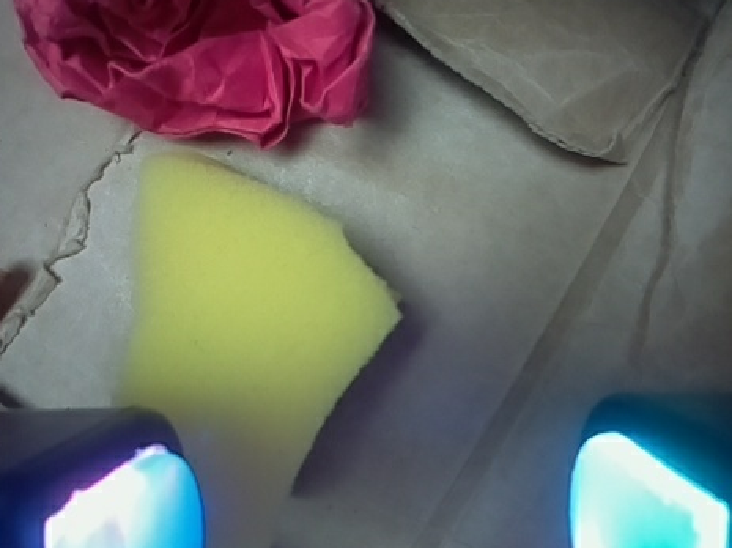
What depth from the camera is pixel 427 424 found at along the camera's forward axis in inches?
3.98

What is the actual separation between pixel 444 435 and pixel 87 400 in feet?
0.231

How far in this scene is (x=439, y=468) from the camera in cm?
10.0

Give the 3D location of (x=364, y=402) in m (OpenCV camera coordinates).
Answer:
(0.000, 0.025, 0.101)

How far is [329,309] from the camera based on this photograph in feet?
0.318

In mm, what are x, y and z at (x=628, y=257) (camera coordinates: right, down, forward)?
(53, -3, 103)

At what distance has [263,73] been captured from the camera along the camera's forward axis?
0.291 feet

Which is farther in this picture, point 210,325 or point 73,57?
point 210,325

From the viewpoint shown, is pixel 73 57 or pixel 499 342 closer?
pixel 73 57

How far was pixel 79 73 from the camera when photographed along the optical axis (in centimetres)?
7.6

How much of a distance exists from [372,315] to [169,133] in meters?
0.051

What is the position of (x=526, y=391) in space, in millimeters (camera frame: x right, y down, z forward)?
(31, 23, 101)

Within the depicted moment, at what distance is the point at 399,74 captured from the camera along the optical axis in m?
0.105

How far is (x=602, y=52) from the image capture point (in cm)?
10.1

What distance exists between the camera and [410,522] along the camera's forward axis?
0.100m

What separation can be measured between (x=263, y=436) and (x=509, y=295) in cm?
5.4

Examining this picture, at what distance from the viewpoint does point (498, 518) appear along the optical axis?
0.327 feet

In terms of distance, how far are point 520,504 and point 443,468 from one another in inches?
0.65

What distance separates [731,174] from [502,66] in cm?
4.7

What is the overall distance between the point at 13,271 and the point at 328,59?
0.079 metres
